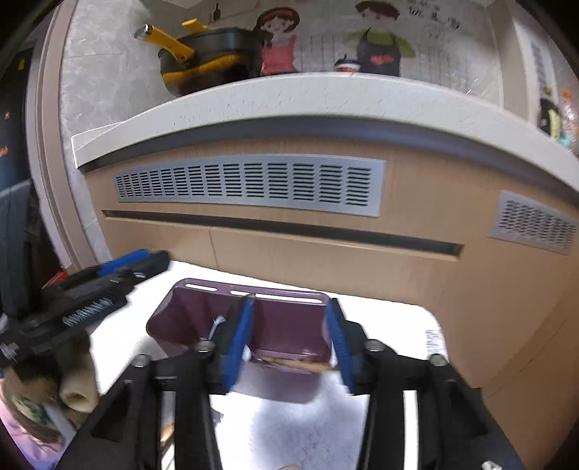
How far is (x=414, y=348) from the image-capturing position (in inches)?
10.23

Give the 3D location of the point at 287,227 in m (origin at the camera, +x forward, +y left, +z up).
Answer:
(0.354, 0.002, 0.029)

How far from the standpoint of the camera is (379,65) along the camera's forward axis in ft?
1.77

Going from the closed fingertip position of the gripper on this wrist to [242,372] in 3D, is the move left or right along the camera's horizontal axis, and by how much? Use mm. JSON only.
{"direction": "left", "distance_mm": 43}

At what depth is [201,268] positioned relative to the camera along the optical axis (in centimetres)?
44.3

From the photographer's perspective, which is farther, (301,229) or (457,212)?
(301,229)

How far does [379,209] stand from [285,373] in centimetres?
23.4

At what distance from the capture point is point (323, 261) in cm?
35.7

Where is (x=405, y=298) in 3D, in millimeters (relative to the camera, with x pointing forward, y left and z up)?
(341, -203, -91)

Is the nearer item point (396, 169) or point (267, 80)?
point (267, 80)

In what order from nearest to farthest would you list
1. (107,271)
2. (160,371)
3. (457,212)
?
(160,371), (107,271), (457,212)

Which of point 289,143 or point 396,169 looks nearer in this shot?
point 396,169

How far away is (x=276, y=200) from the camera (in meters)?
0.32

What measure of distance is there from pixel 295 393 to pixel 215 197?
1.021ft

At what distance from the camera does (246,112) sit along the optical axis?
0.24 m

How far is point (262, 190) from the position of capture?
32.2 cm

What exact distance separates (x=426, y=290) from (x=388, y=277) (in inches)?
3.11

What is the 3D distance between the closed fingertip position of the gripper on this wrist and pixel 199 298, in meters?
0.16

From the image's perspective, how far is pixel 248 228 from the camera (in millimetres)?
379

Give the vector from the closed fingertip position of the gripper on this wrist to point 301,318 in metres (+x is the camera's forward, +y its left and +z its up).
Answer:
(0.101, -0.014, -0.042)

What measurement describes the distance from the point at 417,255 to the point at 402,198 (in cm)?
9.5

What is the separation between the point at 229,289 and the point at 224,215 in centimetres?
16.5

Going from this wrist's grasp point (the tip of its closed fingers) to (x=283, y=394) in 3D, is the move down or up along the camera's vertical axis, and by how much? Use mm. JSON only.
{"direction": "down", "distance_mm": 125}

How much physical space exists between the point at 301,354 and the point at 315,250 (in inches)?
6.32

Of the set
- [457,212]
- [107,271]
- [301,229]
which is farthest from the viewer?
[301,229]

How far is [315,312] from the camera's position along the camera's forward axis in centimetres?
22.1

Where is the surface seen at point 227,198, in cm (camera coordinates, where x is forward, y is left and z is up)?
(34.6, 9.8, 7.6)
